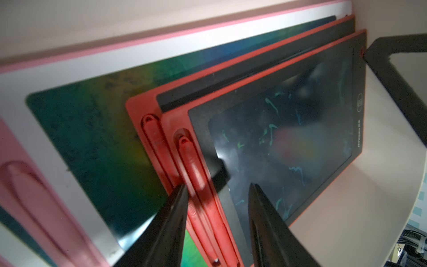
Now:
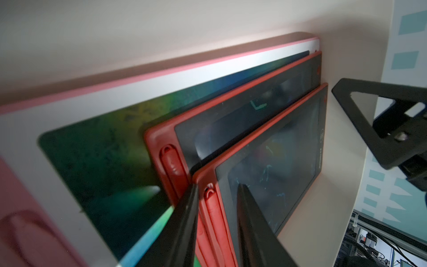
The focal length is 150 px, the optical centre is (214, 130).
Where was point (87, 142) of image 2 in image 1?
moved
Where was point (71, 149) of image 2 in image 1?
moved
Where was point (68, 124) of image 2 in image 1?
moved
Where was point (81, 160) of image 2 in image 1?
moved
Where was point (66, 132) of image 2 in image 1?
moved
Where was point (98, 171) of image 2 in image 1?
moved
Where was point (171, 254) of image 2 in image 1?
on the gripper
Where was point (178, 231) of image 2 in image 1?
on the gripper
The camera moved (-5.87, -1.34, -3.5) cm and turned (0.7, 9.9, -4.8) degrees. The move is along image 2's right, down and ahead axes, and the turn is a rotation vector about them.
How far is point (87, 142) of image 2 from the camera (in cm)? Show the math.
Same point in image 1: it moved, so can't triangulate
Estimated depth ≈ 6.6 cm
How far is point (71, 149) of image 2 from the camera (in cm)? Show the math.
Same point in image 1: it moved, so can't triangulate
Estimated depth ≈ 6.2 cm
